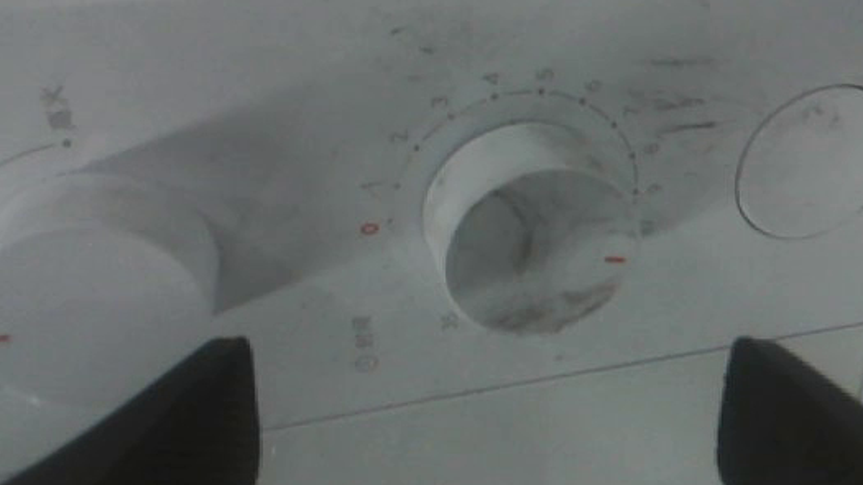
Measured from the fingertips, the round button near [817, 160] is 90 millimeters away.
